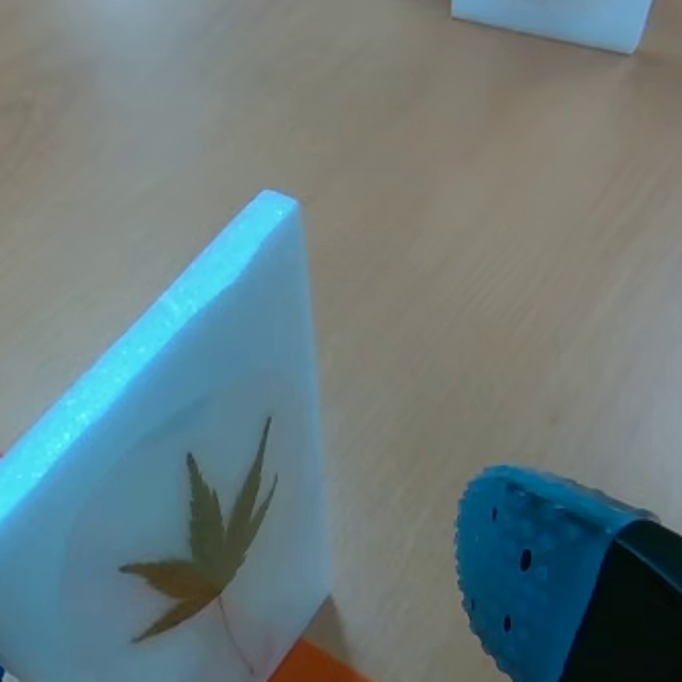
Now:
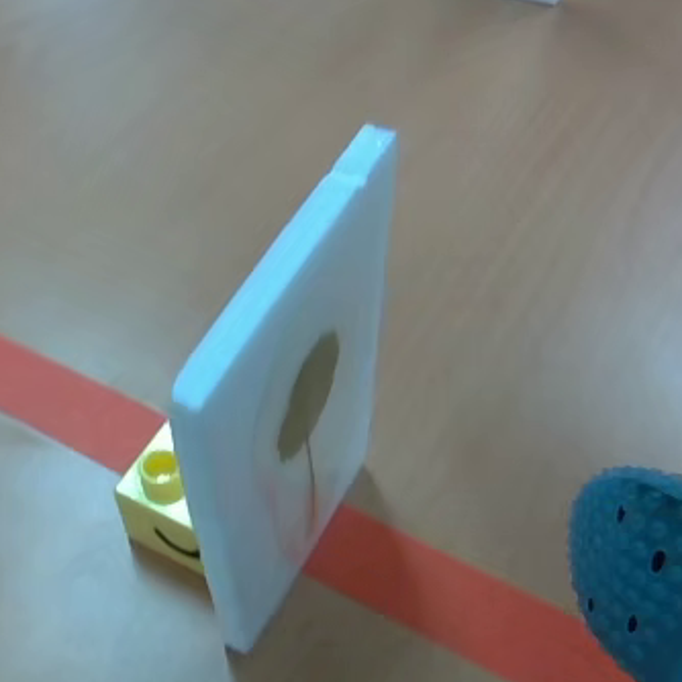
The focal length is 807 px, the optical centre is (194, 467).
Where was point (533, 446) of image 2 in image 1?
hidden
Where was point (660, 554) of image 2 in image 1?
on the gripper
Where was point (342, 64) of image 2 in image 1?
[383, 124]
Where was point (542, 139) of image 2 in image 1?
[611, 215]
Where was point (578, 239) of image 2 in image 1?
[653, 341]
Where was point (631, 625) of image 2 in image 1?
on the gripper
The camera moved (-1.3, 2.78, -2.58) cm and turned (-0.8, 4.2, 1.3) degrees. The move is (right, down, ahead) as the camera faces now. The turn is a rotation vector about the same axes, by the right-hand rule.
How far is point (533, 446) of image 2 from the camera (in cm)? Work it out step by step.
In image 1: hidden, so can't triangulate
Estimated depth ≈ 18.2 cm
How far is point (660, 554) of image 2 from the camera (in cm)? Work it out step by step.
In image 1: it moves with the camera, so can't triangulate
Estimated depth ≈ 9.2 cm
